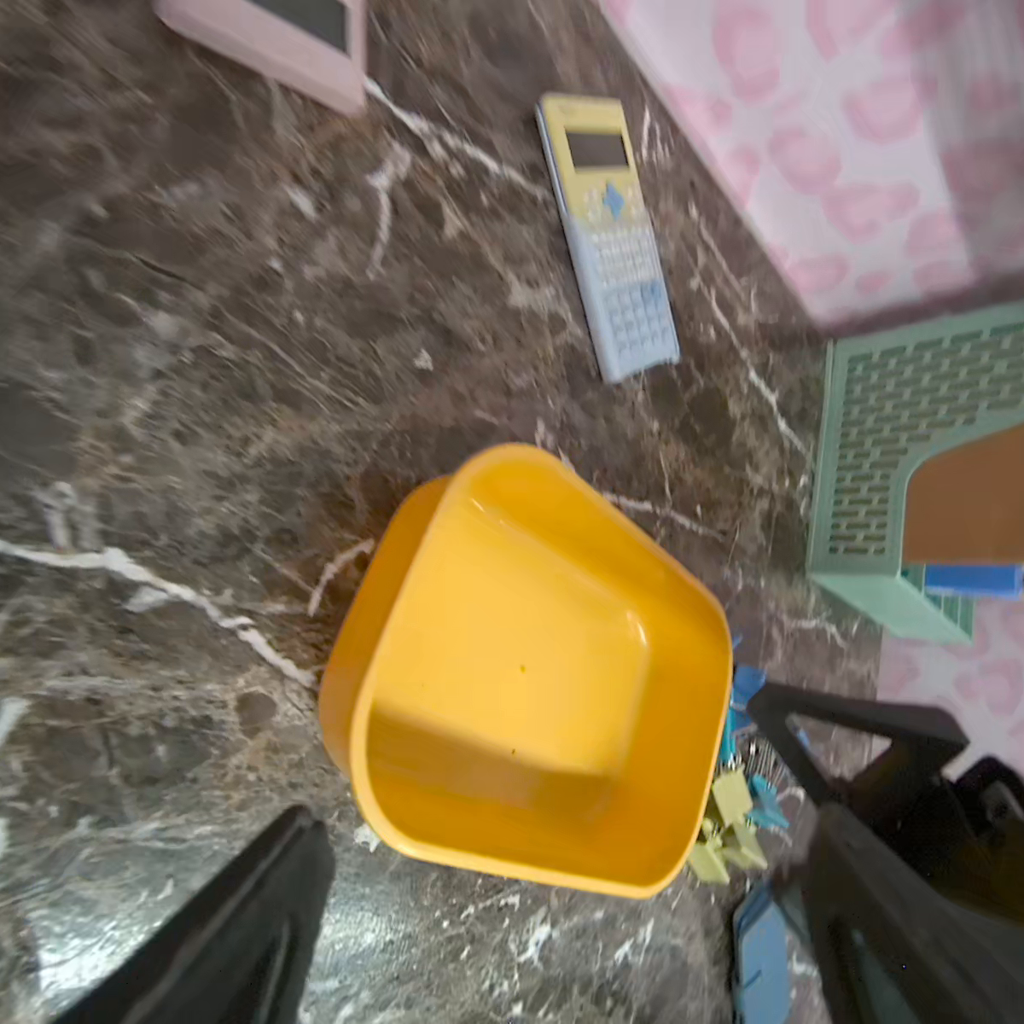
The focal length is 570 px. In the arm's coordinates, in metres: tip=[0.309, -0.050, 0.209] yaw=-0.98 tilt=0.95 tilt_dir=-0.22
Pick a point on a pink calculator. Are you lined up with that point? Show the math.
Pink calculator: pixel (300, 40)
Spot straight below the gripper: (224, 689)
Gap right in the picture ≈ 0.005 m
Gap up in the picture ≈ 0.257 m
Picture right, in the arm's axes = (cos(yaw), sin(yaw)) = (cos(-0.98), sin(-0.98)) = (0.557, -0.830)
Picture up, in the arm's axes = (-sin(yaw), cos(yaw)) = (0.830, 0.557)
Move = gap right * picture right + gap up * picture up = 0.005 * (0.557, -0.830) + 0.257 * (0.830, 0.557) = (0.216, 0.139) m
Target = tip + move = (0.309, -0.050) + (0.216, 0.139) = (0.525, 0.089) m
Length of the move = sqrt(0.216^2 + 0.139^2) = 0.257 m
Lined up (within 0.02 m)? 0.257 >= 0.02, so no
